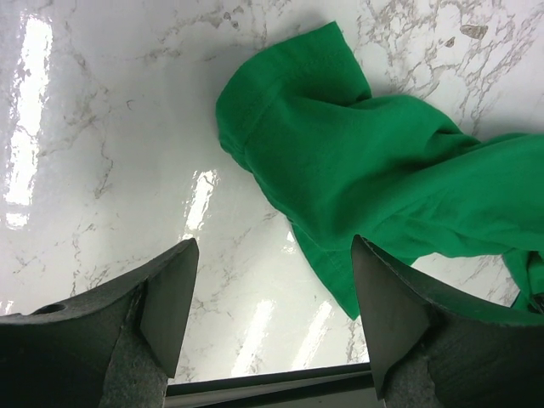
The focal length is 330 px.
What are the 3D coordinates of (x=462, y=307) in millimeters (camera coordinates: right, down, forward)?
(41, 23, 73)

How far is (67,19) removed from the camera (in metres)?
0.132

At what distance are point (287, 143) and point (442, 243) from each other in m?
0.172

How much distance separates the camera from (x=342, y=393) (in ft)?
1.125

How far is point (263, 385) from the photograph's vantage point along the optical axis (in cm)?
28.5

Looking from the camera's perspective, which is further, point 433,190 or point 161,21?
point 433,190

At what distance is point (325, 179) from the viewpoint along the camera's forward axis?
175 millimetres

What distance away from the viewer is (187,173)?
18.0cm

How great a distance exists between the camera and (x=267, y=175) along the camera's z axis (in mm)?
171

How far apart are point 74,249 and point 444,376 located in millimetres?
174

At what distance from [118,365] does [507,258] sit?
16.54 inches

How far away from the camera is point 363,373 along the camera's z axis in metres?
0.351

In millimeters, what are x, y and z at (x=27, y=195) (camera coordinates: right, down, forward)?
(-115, -4, 152)

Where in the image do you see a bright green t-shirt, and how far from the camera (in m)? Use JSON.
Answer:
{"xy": [357, 154], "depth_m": 0.180}

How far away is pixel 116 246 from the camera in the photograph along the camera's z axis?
0.179 meters

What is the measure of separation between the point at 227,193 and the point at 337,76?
0.088 meters

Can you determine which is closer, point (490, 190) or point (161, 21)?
point (161, 21)

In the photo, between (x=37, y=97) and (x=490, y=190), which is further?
(x=490, y=190)
